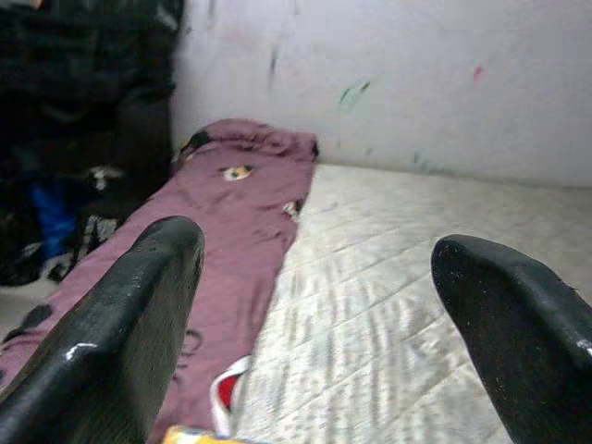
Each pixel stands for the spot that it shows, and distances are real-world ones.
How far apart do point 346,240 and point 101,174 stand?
0.843 metres

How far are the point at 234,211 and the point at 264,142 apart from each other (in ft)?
1.561

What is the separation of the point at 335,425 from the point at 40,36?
1.174 metres

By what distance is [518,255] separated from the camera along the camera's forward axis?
79 millimetres

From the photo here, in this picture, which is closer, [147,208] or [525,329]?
[525,329]

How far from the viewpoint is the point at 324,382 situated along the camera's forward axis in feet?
1.917

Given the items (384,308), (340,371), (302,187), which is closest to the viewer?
(340,371)

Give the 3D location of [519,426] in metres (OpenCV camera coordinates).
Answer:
(0.041, 0.038, 0.070)

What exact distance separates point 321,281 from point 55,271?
3.678 feet

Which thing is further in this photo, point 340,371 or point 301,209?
point 301,209

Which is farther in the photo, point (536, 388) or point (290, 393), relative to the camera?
point (290, 393)

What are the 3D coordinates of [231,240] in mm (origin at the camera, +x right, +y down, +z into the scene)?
(-157, 46, 898)

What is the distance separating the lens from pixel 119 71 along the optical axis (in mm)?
1049

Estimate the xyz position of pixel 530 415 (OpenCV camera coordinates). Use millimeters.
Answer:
(42, 35, 67)

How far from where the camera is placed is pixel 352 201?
1.206m

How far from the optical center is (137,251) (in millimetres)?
79

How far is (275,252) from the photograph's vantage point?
87.4 centimetres

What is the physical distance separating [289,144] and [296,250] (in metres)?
0.595

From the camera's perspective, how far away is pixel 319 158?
152.5 centimetres

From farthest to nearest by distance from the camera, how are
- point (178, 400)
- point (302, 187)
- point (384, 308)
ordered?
point (302, 187) > point (384, 308) > point (178, 400)

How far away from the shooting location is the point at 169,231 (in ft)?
0.290

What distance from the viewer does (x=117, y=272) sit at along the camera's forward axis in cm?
7.0

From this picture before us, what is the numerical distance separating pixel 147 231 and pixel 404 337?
0.669 m
